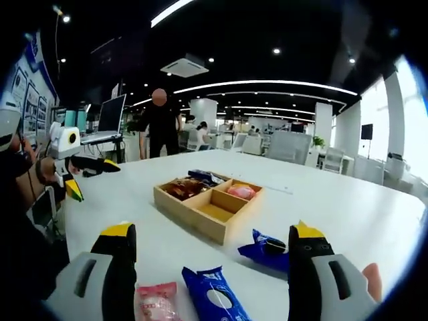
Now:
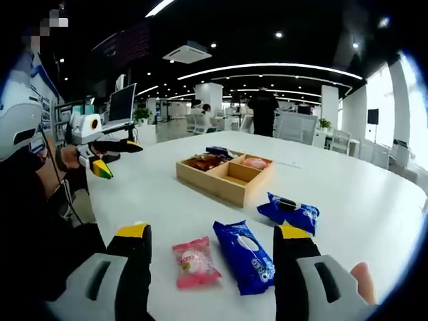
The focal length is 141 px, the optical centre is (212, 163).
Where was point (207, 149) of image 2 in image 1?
[190, 172]
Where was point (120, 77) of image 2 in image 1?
[116, 86]
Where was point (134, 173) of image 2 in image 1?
[112, 192]
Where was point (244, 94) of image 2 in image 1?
[238, 111]
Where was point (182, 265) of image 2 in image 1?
[144, 311]
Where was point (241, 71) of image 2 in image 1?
[236, 87]
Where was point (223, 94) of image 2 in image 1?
[218, 111]
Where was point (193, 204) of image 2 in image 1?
[167, 238]
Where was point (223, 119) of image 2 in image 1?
[215, 136]
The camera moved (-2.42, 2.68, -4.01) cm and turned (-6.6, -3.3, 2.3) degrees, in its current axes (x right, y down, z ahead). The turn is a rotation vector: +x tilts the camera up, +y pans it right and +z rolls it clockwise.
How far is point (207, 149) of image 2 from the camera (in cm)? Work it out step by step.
Same point in image 1: (190, 172)
Lens distortion: small
With the camera's turn undone = (190, 172) rotated by (6.6, 3.3, -2.3) degrees = (198, 156)
Disparity in x = 198 - 207 = -9 px, too small to triangulate
Estimated depth ≈ 42.8 cm
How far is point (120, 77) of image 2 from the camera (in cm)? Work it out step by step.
Same point in image 1: (116, 86)
Lens distortion: too large to triangulate
Estimated depth ≈ 248.4 cm
